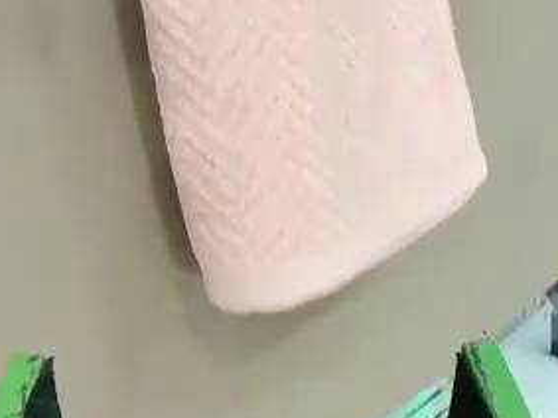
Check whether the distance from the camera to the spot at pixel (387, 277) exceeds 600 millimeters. Nope.
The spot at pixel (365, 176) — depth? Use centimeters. 33.2 centimeters.
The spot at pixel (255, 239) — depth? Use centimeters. 29.8 centimeters.
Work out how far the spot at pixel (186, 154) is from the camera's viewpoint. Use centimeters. 29.1 centimeters.
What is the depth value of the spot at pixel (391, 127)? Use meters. 0.345 meters.
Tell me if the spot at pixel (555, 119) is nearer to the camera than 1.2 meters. Yep.
